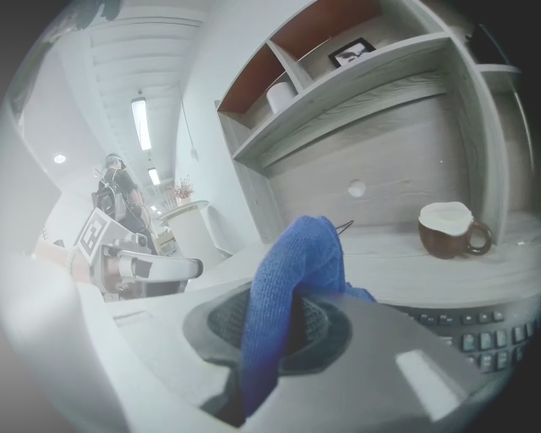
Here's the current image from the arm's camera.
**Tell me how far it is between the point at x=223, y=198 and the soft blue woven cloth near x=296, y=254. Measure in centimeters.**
about 111.2 cm

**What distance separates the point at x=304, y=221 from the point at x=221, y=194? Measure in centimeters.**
about 112.4 cm

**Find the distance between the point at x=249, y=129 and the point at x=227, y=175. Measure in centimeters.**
about 48.6 cm

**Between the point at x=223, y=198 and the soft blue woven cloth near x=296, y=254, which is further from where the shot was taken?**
the point at x=223, y=198

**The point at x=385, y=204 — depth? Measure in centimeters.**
about 26.7 cm

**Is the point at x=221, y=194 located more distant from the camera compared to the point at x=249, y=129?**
yes

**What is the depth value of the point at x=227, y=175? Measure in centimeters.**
about 90.3 cm

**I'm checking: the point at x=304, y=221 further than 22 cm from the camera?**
no

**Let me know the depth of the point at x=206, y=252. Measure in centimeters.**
about 101.6 cm

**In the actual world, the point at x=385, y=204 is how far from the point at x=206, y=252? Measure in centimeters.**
about 119.7 cm

